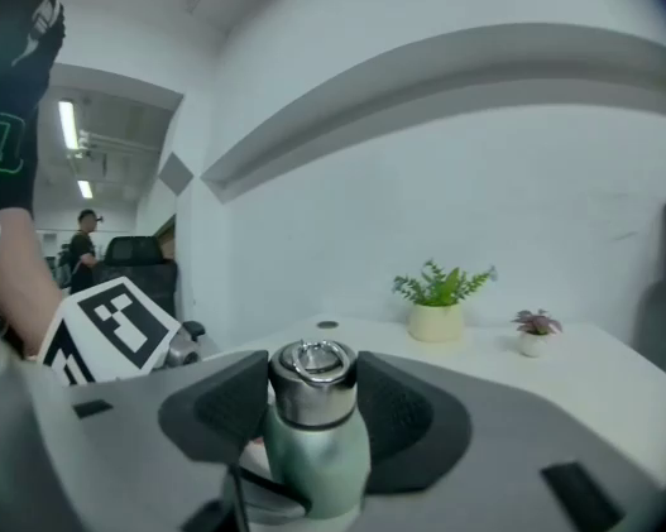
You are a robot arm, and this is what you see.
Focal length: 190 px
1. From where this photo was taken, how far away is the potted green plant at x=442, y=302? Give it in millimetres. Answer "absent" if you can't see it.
Roughly 415 millimeters
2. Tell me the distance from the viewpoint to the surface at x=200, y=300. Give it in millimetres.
Roughly 933 millimeters
